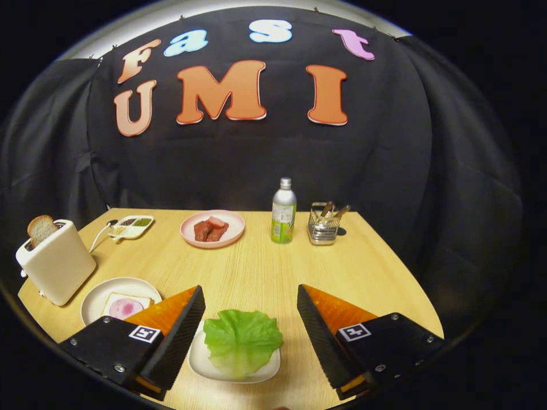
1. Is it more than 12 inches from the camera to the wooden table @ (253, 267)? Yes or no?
Yes
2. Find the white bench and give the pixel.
I don't see any white bench in this image.
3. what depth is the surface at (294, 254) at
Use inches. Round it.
18 inches
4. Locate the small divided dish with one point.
(131, 226)
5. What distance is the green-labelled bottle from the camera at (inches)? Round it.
18 inches
